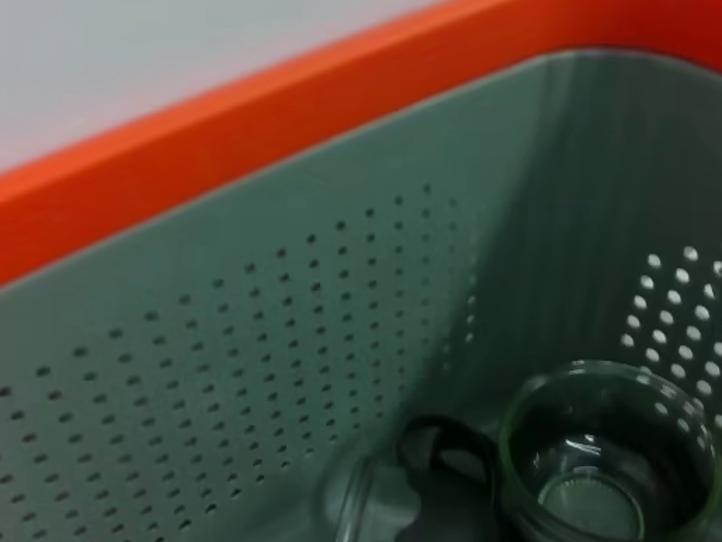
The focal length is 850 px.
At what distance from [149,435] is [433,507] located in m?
0.11

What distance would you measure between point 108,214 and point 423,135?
0.307 ft

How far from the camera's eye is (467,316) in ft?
1.04

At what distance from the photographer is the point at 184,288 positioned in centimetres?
22.7

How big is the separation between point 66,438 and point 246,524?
103mm

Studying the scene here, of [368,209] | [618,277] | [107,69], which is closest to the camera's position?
[107,69]

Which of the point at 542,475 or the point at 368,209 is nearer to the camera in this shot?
the point at 368,209

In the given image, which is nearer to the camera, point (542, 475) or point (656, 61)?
point (656, 61)

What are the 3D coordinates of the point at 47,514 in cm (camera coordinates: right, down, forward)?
(-9.1, 7.1, 24.6)

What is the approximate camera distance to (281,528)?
1.075 feet

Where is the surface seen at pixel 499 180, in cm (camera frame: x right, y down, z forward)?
(4.4, -2.9, 27.7)

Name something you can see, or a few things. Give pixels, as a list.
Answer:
- clear glass teacup (611,473)

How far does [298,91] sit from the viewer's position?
0.696 ft

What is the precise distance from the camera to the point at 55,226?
0.19m

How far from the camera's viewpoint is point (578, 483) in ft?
1.10

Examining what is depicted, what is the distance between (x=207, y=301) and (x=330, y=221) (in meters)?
0.04

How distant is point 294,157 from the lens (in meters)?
0.22

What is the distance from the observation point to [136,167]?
0.20m
